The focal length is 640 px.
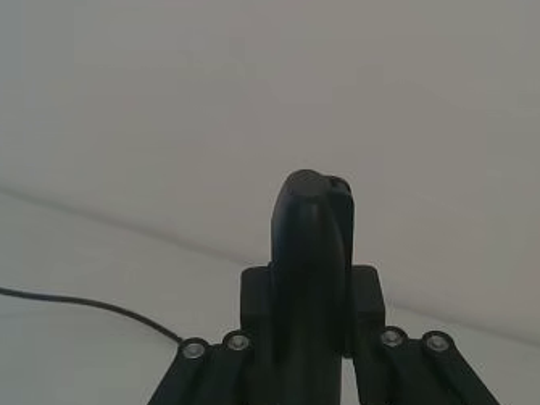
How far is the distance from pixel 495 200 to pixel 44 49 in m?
0.456

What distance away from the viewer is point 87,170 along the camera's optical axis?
26.17 inches

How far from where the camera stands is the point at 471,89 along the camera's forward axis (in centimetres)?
44.6

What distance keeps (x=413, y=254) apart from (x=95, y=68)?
345mm

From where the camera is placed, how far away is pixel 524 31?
0.412 meters

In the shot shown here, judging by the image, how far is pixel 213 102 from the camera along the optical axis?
0.563 metres

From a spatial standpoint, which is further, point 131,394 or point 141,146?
point 141,146

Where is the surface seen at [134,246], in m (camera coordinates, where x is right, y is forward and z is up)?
(-0.124, 0.588, -0.039)

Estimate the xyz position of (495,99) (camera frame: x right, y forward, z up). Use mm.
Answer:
(159, 441, 73)

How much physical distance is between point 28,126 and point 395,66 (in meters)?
0.419

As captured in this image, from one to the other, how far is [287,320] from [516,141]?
0.351 metres

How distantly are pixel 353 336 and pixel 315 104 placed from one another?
1.254ft

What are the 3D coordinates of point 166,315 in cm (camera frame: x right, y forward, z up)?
(-7.9, 49.8, -8.6)

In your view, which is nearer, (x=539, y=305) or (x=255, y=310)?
(x=255, y=310)

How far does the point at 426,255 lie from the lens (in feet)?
1.691

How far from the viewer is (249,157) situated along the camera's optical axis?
56.7 centimetres

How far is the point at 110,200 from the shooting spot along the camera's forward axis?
2.179ft

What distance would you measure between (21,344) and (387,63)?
0.339 metres

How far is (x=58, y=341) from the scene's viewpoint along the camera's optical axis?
47.4 cm

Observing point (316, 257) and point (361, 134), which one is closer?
point (316, 257)

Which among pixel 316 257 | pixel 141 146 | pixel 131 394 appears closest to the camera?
pixel 316 257

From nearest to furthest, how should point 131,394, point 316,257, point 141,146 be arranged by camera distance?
point 316,257, point 131,394, point 141,146

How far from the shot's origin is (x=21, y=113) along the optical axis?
68.6cm
